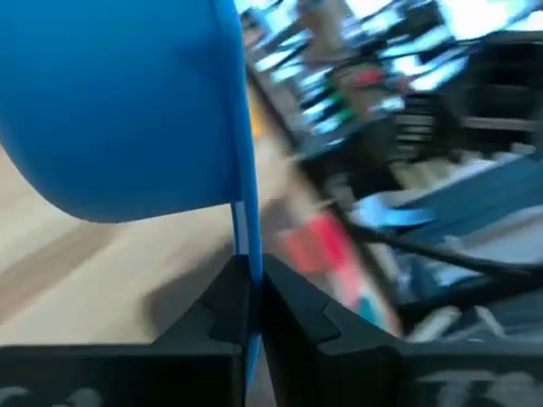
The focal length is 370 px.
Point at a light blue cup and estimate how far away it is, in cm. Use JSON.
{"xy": [108, 78], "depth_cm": 7.4}
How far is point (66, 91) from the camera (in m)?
0.076
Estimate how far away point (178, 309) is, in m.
0.336
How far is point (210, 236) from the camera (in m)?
0.430
